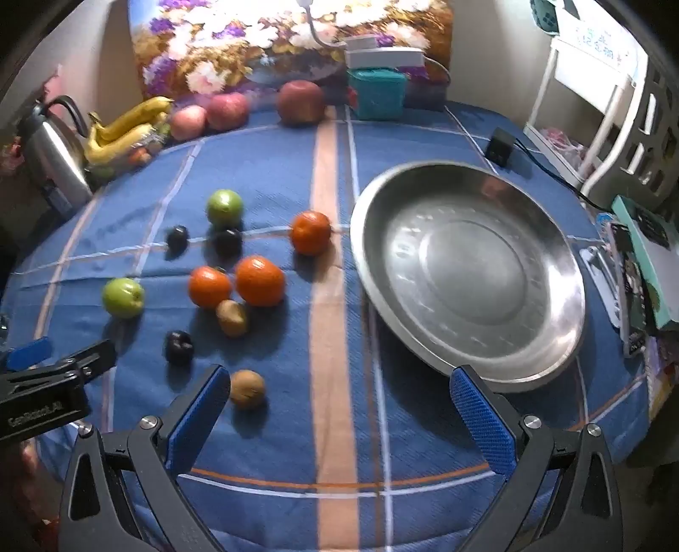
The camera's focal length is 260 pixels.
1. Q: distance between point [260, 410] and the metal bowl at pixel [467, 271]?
It comes to 20.0 centimetres.
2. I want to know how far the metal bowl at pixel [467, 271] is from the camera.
Somewhere near 21.0 centimetres.
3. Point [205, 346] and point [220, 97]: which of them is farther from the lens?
Probably point [220, 97].
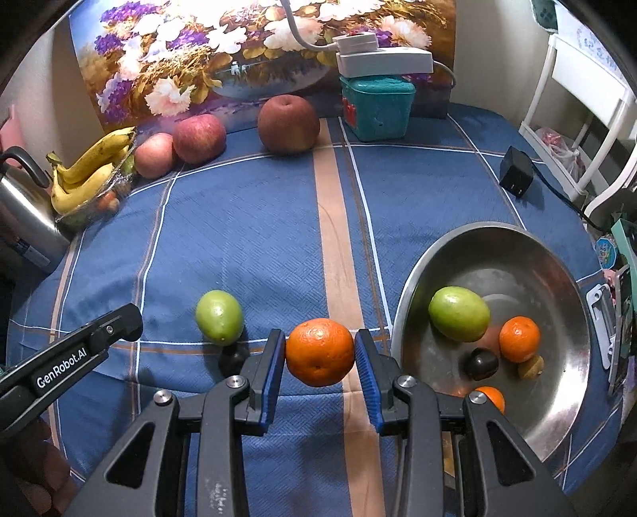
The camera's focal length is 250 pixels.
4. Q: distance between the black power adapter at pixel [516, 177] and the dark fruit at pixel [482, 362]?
It comes to 23.5 centimetres.
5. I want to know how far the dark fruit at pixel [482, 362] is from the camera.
Somewhere near 14.4 centimetres.
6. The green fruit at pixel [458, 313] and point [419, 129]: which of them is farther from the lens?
Probably point [419, 129].
